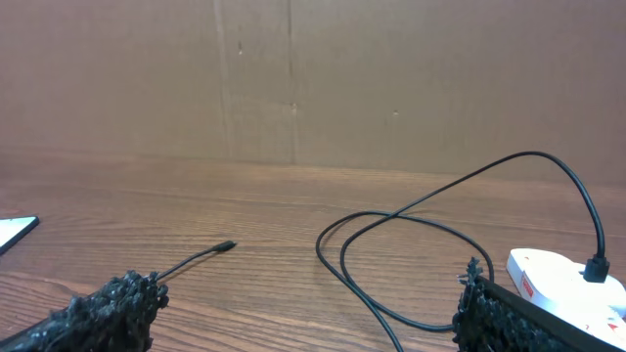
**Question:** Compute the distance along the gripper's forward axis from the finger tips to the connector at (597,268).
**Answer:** 13.5 cm

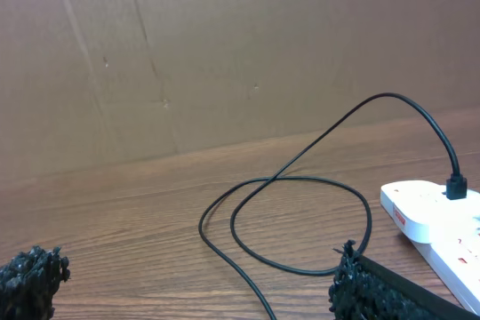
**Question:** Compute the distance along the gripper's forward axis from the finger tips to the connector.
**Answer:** 15.4 cm

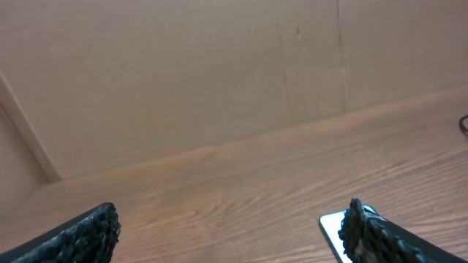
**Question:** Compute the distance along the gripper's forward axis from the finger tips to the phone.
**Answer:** 16.8 cm

